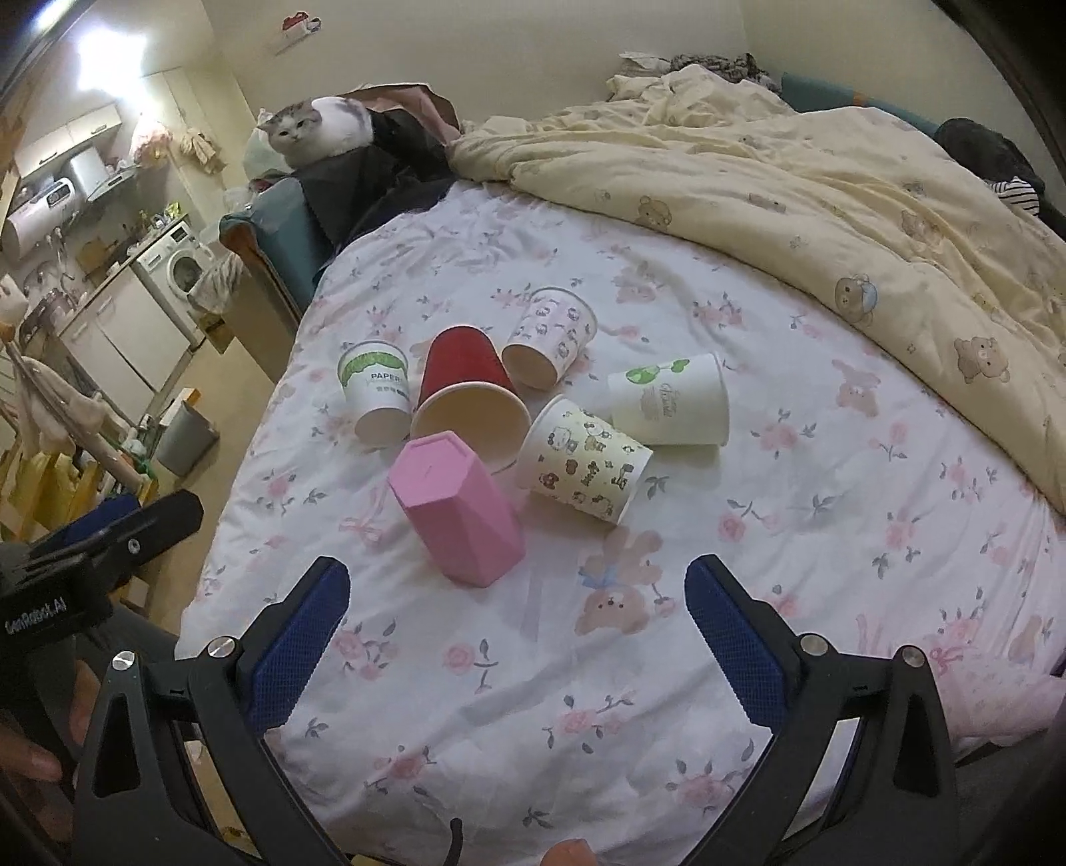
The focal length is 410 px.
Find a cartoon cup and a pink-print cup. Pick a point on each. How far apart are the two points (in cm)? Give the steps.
Cartoon cup: at (582, 463), depth ≈ 24.0 cm
Pink-print cup: at (552, 334), depth ≈ 32.5 cm
Gap across the image ≈ 10.1 cm
Depth gap = 32.5 − 24.0 = 8.5 cm
Straight-line distance = √(gap across the image² + depth gap²) = √(10.1² + 8.5²) = 13.2 cm
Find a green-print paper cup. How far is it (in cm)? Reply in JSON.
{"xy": [377, 394], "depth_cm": 33.1}
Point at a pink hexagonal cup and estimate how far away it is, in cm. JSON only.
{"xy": [460, 513], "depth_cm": 21.1}
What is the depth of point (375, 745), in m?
0.189
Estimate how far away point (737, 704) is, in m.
0.165
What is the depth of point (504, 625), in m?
0.240
